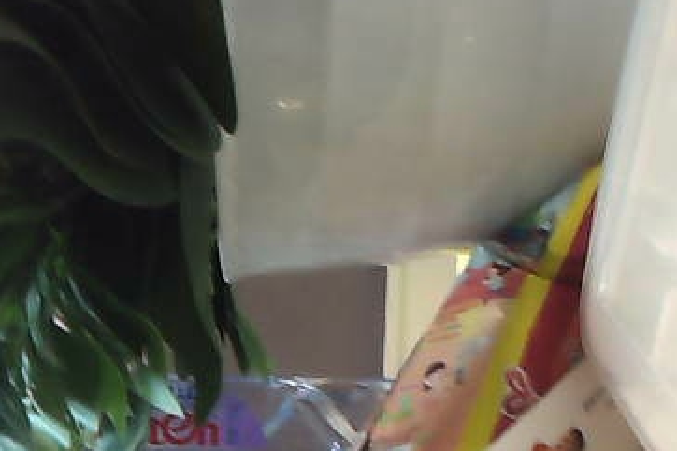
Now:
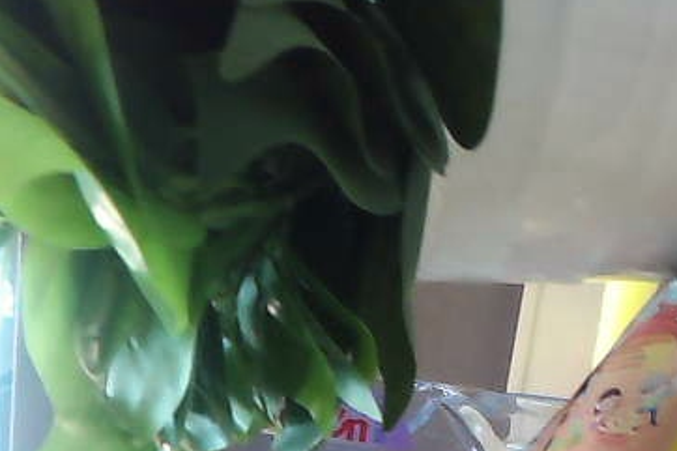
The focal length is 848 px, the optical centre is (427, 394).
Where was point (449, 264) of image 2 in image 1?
[259, 254]
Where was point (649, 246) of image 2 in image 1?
[454, 216]
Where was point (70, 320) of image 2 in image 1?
out of view
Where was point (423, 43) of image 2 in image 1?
[149, 31]
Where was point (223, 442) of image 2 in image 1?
out of view
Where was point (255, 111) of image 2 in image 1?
out of view
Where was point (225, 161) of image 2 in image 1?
out of view
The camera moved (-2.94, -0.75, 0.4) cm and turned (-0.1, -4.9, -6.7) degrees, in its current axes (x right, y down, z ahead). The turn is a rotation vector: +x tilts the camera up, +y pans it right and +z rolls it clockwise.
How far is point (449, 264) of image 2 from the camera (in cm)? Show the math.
Same point in image 1: (259, 254)
Lens distortion: small
Without the rotation = (259, 254) rotated by (0.1, 4.9, 6.7) degrees = (350, 240)
Parallax in x = 350 - 449 = -99 px
Pixels from centre = 350 - 427 = -77 px
Depth = (focal length × move right - pixels from centre × move ahead) / parallax = (848 × (-2.94) - (-77) × 0.4) / (-99) = (-2493.12 - (-30.8)) / (-99) = -2462.32 / (-99) = 24.9 cm
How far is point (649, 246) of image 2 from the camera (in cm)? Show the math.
Same point in image 1: (454, 216)
Lens distortion: small
Without the rotation = (454, 216) rotated by (0.1, 4.9, 6.7) degrees = (548, 222)
Parallax in x = 548 - 649 = -101 px
Pixels from centre = 548 - 427 = 121 px
Depth = (focal length × move right - pixels from centre × move ahead) / parallax = (848 × (-2.94) - 121 × 0.4) / (-101) = (-2493.12 - 48.4) / (-101) = -2541.52 / (-101) = 25.2 cm
